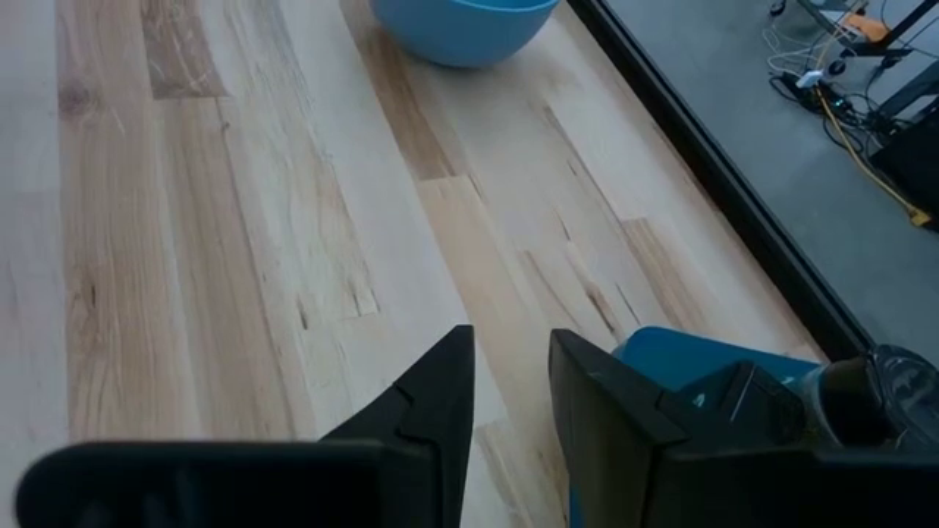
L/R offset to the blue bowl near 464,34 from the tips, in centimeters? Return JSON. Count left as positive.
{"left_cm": 1.5}
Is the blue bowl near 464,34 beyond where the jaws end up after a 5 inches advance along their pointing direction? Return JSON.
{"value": true}
